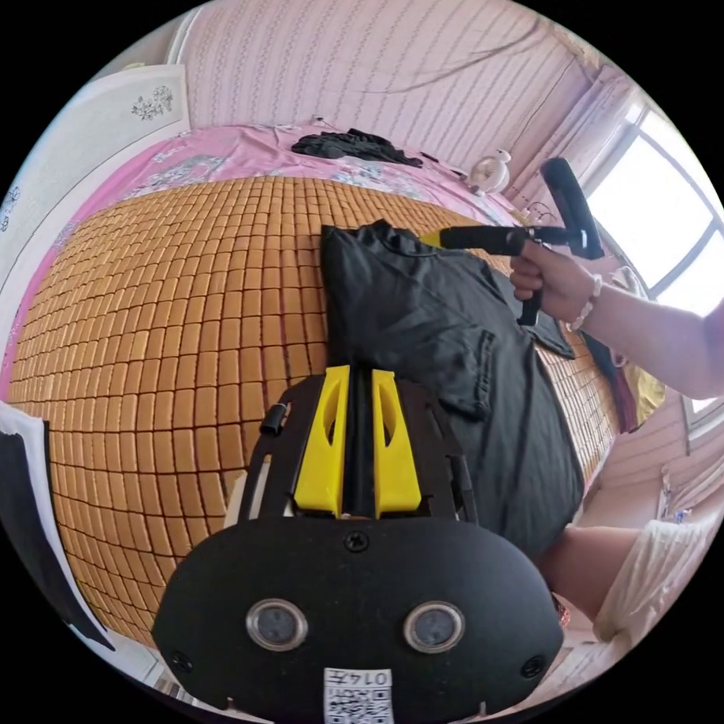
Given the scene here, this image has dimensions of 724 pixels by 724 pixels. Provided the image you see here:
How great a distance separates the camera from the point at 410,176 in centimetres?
73.7

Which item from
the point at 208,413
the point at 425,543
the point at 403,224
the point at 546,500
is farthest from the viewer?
the point at 403,224

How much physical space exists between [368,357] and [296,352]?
8.5 centimetres

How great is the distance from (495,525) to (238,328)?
16.53 inches

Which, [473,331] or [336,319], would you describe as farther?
[473,331]

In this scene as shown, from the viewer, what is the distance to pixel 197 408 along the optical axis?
7.51 inches

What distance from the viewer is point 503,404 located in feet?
1.002

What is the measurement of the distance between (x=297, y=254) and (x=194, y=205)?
323 mm

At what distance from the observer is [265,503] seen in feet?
0.185

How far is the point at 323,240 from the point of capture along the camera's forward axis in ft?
1.091

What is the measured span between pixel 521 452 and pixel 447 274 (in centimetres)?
35.9

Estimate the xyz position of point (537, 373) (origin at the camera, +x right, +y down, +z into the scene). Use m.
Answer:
(0.363, 0.022, 0.373)

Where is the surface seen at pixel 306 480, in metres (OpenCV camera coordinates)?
(-0.018, 0.038, 0.065)

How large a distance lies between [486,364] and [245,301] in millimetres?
372

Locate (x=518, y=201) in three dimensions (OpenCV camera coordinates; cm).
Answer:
(149.4, -155.6, 147.2)

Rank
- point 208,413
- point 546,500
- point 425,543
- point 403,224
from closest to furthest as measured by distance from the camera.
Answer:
point 425,543, point 208,413, point 546,500, point 403,224

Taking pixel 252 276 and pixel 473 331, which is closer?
pixel 252 276

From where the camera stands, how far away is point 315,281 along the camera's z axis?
0.306 meters

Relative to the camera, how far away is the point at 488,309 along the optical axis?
16.31 inches

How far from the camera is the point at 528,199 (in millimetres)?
1396

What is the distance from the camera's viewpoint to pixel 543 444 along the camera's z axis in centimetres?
29.9

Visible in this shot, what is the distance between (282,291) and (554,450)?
0.540 meters

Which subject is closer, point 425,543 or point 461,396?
point 425,543
